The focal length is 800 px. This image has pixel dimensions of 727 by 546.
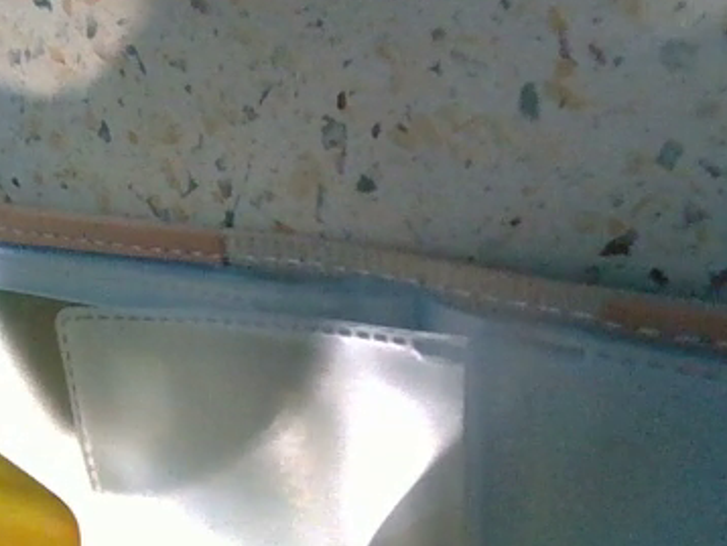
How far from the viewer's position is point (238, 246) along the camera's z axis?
0.310 ft

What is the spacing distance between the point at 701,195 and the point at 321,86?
38mm

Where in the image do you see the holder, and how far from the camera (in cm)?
(687, 449), 7.0 cm

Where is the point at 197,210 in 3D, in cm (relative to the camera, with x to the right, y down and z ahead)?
(-2.0, -0.7, 9.6)

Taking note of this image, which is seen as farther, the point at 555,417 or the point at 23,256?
the point at 23,256

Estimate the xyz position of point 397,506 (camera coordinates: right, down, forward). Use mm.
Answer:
(4, 26, 86)

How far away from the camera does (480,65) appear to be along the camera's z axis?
0.247ft

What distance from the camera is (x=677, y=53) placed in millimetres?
67

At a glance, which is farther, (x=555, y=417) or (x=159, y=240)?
(x=159, y=240)

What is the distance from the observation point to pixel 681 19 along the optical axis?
0.218ft

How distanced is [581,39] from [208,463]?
6.4cm

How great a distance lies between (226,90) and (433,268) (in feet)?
0.101

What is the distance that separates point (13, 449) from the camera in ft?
0.387

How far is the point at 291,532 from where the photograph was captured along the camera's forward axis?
95 millimetres

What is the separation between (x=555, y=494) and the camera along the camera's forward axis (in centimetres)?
7.7

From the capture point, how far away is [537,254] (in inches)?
3.07

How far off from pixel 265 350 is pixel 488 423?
2.5 centimetres
